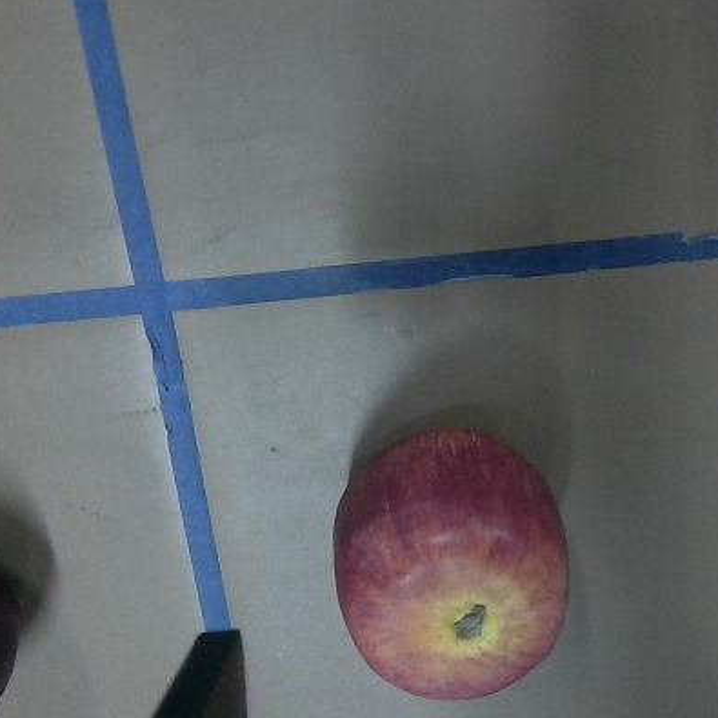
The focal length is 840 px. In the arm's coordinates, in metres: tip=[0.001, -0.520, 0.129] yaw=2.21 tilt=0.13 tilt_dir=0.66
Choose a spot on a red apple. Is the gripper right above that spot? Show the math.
Red apple: at (448, 535)
Where the gripper would land: (470, 445)
Error right in the picture ≈ -0.008 m
Error up in the picture ≈ -0.016 m
Picture right, in the arm's axes = (cos(yaw), sin(yaw)) = (cos(2.21), sin(2.21)) = (-0.597, 0.803)
Picture up, in the arm's axes = (-sin(yaw), cos(yaw)) = (-0.803, -0.597)
Move = error right × picture right + error up × picture up = -0.008 × (-0.597, 0.803) + (-0.016) × (-0.803, -0.597) = (0.018, 0.003) m
Target = tip + move = (0.001, -0.520) + (0.018, 0.003) = (0.019, -0.517) m
Distance to move = √(0.018² + 0.003²) = 0.018 m
Lined up (within 0.02 m)? 0.018 < 0.02, so yes
